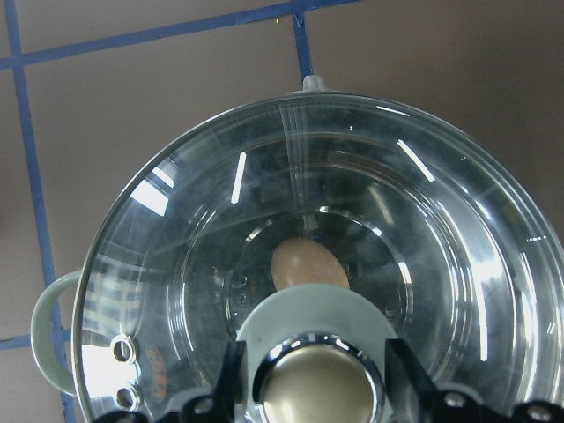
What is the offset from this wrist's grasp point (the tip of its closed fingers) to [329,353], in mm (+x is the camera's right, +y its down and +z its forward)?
(3, -12, -24)

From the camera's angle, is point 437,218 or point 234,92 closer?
point 437,218

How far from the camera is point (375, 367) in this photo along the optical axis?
0.442 ft

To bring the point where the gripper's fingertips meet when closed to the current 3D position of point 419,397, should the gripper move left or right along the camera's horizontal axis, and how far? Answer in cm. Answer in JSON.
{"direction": "right", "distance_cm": 2.5}

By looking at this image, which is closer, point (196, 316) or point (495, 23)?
point (196, 316)

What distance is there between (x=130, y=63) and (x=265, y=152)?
0.592 feet

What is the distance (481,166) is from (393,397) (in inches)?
4.73

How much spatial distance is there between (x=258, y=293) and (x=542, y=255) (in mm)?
175

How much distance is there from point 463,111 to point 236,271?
8.50 inches

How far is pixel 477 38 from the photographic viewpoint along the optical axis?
321 mm

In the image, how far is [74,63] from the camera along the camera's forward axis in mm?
344

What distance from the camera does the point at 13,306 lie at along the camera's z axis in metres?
0.349

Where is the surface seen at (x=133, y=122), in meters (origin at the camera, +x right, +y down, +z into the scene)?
(-0.129, -0.073, 0.340)

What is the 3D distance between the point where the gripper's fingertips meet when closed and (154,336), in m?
0.116

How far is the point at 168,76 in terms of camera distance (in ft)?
1.110

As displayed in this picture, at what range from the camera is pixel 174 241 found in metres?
0.243

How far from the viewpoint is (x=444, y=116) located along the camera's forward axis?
1.061ft

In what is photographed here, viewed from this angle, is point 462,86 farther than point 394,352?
Yes

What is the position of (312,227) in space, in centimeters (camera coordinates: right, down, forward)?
(1.8, 1.3, 28.8)

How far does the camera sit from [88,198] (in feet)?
1.126

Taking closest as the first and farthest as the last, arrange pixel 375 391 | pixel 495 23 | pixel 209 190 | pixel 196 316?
pixel 375 391, pixel 209 190, pixel 196 316, pixel 495 23

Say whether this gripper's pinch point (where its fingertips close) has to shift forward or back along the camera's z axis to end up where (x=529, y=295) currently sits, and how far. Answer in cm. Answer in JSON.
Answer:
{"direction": "forward", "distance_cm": 4.0}

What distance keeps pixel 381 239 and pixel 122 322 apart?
6.79 inches

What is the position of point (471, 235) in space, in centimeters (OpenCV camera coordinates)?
(10.4, 1.5, 23.1)

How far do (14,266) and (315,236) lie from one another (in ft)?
0.864

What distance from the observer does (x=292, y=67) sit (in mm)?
331

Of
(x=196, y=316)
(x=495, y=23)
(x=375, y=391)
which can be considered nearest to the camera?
(x=375, y=391)
